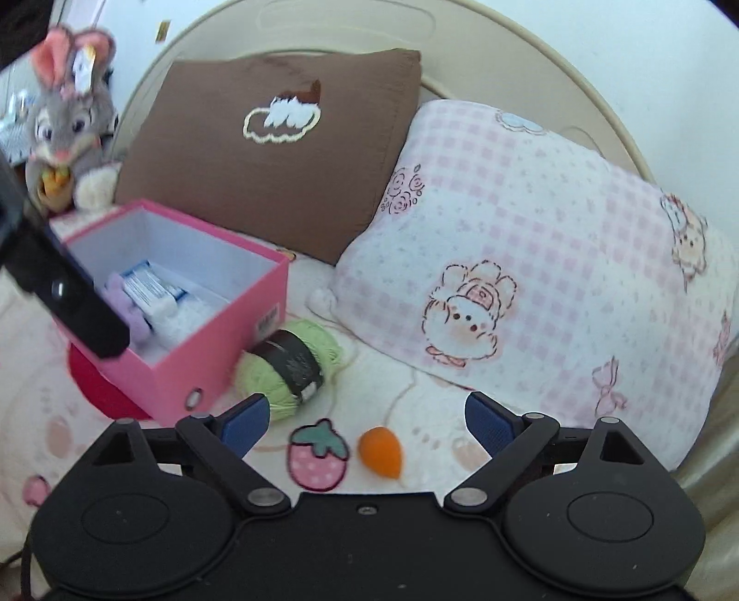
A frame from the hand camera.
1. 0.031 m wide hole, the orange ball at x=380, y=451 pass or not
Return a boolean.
False
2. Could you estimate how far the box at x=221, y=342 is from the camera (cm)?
28.3 cm
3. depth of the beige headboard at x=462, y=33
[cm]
38.1 cm
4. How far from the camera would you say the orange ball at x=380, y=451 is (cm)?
29.1 cm
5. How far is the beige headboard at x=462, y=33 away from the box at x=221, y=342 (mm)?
546 mm
